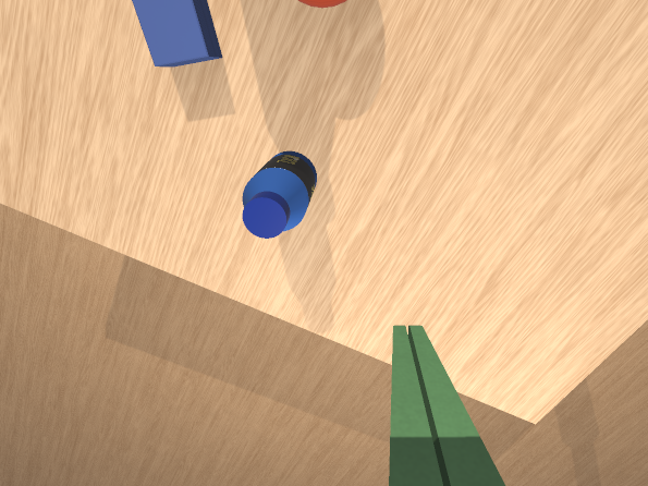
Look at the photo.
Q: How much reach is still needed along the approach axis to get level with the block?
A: 22.0cm
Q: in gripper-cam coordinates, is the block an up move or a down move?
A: up
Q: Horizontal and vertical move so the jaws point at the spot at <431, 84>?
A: 5.0cm right; 5.6cm up
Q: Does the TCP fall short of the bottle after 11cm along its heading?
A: yes
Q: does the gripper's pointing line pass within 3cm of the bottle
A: no
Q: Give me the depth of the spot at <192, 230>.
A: 35.5cm
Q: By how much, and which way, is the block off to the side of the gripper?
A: 14.5cm left
